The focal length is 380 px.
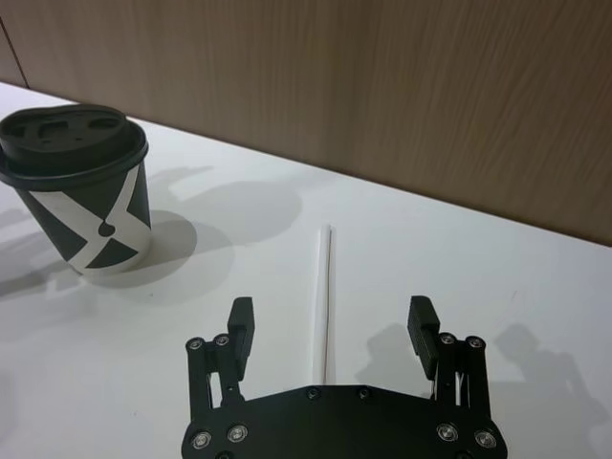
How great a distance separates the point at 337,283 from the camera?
0.291 m

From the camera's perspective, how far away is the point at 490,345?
10.18 inches

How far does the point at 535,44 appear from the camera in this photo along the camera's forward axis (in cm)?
27.2

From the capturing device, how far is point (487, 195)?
0.357 m

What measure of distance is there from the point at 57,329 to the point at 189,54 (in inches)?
12.14

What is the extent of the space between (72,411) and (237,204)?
0.203 metres

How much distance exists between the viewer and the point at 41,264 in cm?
28.8

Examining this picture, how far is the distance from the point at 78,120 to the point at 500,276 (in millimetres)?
330

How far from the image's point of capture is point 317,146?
1.341 ft

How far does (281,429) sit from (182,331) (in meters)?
0.173

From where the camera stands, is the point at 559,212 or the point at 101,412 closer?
the point at 101,412

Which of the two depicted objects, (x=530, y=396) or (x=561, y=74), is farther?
(x=561, y=74)

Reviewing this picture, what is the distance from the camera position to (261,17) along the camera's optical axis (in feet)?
1.163

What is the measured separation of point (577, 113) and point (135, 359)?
36.5cm

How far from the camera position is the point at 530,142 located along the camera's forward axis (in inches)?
12.36

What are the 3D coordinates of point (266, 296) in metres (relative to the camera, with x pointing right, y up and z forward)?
(-0.028, -0.050, 0.279)

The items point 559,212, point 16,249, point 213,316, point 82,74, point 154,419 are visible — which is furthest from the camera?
point 82,74

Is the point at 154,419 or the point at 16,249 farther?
the point at 16,249

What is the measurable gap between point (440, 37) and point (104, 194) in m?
0.274

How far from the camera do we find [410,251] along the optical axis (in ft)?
1.037

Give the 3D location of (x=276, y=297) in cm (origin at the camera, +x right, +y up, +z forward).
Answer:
(-2.0, -5.0, 27.9)

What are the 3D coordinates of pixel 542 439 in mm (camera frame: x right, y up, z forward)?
(137, -121, 215)

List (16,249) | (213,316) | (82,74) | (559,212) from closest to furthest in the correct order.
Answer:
(213,316) < (16,249) < (559,212) < (82,74)
